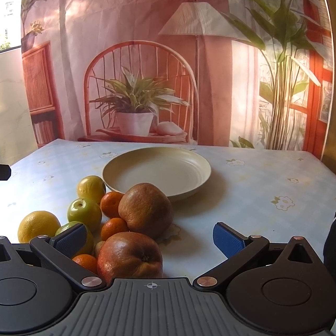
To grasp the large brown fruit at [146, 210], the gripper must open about 64 mm.
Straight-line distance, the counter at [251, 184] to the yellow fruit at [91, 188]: 280 mm.
